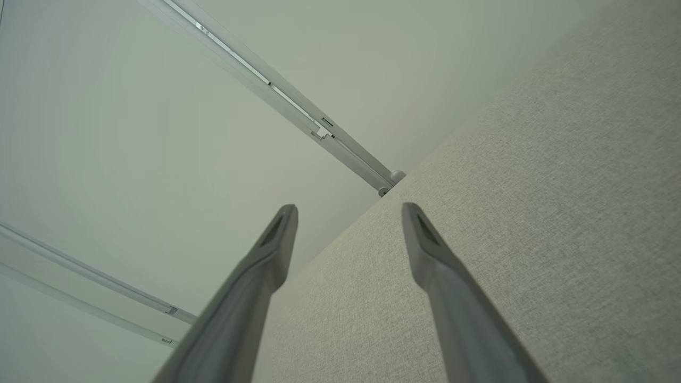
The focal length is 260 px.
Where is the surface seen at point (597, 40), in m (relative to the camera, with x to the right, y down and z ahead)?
(0.296, -0.173, 0.288)

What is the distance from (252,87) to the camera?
65.5 cm

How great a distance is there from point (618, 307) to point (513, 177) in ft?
0.468

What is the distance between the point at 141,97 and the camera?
2.195 ft

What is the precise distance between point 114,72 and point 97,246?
666 millimetres

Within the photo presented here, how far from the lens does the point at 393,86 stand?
65.0 centimetres

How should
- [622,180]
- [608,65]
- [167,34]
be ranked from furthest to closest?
[167,34] → [608,65] → [622,180]

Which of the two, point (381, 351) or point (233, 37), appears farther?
point (233, 37)

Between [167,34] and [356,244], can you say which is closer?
[356,244]

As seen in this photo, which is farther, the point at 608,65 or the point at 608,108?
the point at 608,65

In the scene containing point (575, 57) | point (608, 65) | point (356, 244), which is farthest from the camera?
point (356, 244)

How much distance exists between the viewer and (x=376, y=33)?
59.3 centimetres

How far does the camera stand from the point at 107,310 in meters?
0.927

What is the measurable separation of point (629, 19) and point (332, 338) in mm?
505

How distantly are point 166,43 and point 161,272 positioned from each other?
0.806 meters

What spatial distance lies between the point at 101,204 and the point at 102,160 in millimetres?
171

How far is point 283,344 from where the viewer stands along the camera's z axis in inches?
16.65

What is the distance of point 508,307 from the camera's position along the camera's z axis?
0.196 metres

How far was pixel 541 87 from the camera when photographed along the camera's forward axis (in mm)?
316

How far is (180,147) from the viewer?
737mm

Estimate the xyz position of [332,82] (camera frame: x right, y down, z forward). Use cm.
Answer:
(-1.9, -27.0, 65.1)

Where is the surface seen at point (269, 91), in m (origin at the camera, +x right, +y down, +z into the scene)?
(-0.179, -0.250, 0.661)

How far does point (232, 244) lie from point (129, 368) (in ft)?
1.800
